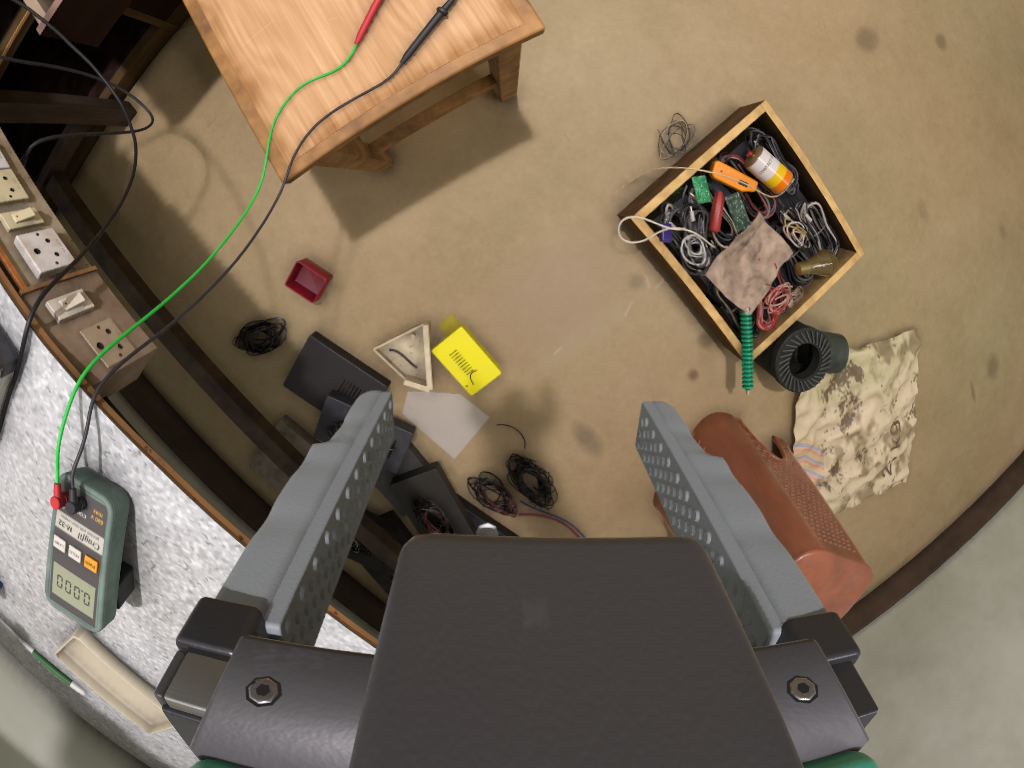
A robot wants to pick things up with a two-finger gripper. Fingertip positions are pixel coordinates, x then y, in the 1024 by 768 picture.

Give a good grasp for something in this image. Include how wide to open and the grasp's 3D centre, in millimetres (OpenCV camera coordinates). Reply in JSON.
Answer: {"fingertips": [[58, 488], [133, 535]], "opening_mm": 82, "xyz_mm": [-323, 99, 299]}

